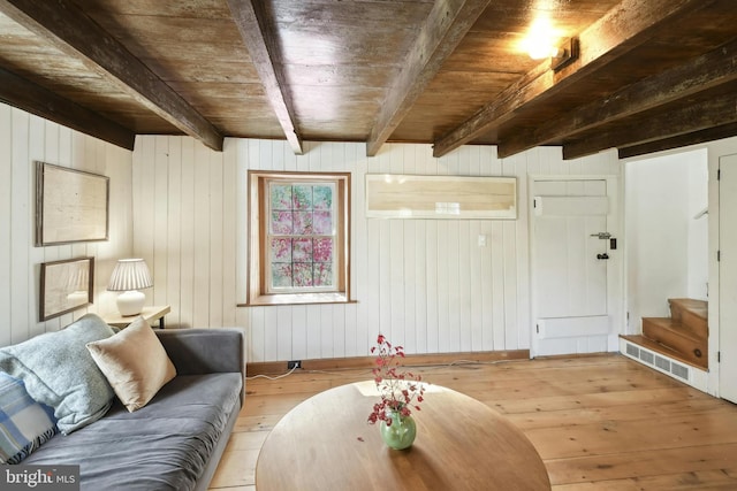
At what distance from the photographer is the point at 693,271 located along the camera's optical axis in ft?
12.0

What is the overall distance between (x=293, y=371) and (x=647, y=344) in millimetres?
3460

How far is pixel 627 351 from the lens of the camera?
356 centimetres

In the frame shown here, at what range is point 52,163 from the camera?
2.15 metres

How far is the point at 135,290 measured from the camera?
8.50 ft

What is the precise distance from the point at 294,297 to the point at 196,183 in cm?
139

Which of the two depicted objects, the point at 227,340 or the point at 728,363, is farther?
the point at 728,363

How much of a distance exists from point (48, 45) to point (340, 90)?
56.1 inches

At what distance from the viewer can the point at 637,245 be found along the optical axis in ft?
11.9

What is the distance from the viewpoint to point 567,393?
9.22 ft

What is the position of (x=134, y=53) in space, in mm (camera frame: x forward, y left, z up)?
(1680, 1143, 938)

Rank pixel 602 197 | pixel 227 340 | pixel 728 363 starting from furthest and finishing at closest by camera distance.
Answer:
pixel 602 197
pixel 728 363
pixel 227 340

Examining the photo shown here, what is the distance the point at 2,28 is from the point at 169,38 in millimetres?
672

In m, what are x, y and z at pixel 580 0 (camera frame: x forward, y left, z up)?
(1.29, -0.79, 0.92)

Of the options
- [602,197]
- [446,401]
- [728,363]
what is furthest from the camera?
[602,197]

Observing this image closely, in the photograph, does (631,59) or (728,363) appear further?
(728,363)

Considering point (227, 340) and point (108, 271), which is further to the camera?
point (108, 271)

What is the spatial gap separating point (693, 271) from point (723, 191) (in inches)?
52.0

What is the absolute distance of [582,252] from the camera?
3.59 m

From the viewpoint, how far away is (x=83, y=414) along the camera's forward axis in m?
1.57

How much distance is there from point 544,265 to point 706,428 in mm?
1673

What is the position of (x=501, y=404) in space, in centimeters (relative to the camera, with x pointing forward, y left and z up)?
(264, -102, -122)

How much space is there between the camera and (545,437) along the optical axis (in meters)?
2.22
